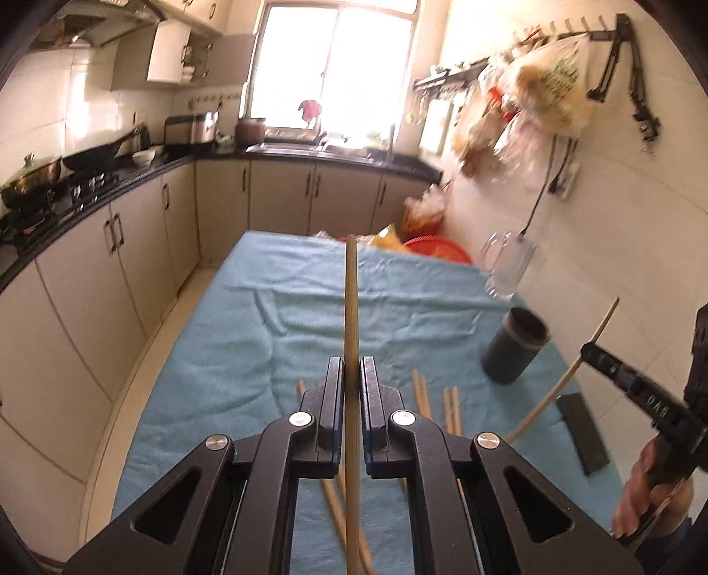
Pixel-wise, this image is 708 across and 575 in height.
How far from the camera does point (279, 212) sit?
58.65 inches

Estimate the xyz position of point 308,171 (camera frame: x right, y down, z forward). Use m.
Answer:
(-0.238, -0.671, 1.366)

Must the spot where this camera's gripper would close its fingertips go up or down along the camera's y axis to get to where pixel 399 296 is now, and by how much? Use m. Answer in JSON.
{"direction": "up", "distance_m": 0.032}

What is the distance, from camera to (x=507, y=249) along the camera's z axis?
0.539 metres

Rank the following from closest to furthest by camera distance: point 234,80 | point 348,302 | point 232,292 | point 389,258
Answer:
1. point 348,302
2. point 232,292
3. point 389,258
4. point 234,80

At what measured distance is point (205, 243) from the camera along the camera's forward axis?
5.146ft

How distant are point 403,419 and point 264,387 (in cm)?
26.2

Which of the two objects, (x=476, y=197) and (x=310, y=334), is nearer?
(x=310, y=334)

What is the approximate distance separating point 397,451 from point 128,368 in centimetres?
128.8

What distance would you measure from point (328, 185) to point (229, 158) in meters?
0.592

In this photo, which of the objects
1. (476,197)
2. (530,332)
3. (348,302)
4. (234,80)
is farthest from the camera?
(234,80)

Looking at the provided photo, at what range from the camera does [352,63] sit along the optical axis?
1438mm

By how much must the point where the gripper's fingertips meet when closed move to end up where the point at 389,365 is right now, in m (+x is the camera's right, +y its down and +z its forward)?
(0.053, 0.064, 0.237)

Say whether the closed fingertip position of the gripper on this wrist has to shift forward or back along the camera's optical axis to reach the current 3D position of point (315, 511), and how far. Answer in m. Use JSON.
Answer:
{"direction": "forward", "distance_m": 0.062}

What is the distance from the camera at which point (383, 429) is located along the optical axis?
0.248 ft

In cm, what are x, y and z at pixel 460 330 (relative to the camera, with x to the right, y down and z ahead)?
(19.5, 6.4, 45.7)

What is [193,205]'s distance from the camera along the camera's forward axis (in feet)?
4.509

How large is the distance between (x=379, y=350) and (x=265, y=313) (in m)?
0.179

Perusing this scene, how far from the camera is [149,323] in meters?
1.051

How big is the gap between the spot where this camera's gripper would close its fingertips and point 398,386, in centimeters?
23.4

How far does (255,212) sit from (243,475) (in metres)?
1.605

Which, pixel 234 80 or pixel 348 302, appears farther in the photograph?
pixel 234 80

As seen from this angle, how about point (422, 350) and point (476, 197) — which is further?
point (476, 197)

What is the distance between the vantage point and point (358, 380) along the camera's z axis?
0.386ft

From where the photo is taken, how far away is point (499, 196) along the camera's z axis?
2.869 ft

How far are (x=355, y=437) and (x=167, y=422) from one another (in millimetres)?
244

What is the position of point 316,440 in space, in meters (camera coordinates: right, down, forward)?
(-0.011, 0.045, 0.074)
